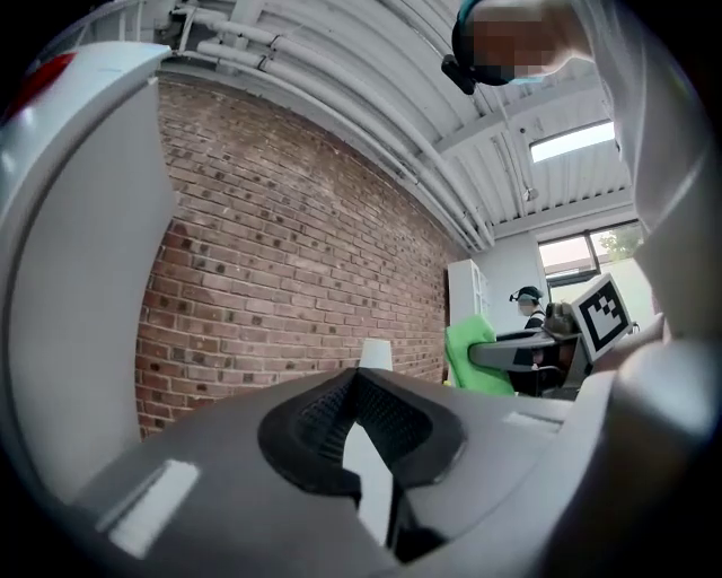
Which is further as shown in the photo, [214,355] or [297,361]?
[297,361]

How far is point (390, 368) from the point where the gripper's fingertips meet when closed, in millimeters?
665

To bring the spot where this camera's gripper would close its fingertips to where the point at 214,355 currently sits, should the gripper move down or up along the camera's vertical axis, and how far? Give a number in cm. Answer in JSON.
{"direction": "down", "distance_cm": 20.5}

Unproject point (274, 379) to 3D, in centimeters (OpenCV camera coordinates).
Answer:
(-35.4, 39.7, 62.7)

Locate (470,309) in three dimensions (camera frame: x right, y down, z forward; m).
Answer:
(1.109, 0.233, 1.495)

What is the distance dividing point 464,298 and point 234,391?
1.903 m

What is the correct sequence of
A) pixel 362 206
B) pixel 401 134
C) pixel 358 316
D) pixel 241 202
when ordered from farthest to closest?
pixel 401 134 > pixel 362 206 > pixel 358 316 > pixel 241 202

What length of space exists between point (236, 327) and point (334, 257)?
1.911ft

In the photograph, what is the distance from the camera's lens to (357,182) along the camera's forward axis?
1.138 metres

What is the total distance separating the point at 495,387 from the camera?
0.156 m

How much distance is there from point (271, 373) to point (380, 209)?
1.273m

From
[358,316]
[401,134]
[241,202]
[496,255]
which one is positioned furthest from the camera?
[496,255]

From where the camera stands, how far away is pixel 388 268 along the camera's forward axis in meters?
1.204

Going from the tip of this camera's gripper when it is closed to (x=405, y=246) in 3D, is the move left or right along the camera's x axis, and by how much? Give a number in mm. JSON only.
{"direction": "right", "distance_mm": 391}

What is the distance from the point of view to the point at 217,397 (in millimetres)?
468

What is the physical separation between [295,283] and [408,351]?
0.969 m

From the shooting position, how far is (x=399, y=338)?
3.864 ft

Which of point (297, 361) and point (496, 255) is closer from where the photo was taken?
point (297, 361)

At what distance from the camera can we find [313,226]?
85.9 cm

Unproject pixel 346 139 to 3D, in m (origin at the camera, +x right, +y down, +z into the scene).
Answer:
(-0.094, -1.205, 1.142)

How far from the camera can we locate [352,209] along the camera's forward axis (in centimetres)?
106.2

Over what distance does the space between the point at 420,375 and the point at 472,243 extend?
2308 millimetres

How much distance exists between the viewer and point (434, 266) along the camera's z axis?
1713 millimetres

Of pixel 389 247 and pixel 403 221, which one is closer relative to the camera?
pixel 389 247

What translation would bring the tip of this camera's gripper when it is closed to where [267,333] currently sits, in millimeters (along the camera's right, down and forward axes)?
(-383, 144, 537)

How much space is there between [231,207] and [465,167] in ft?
7.591

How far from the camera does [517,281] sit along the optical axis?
213.0 cm
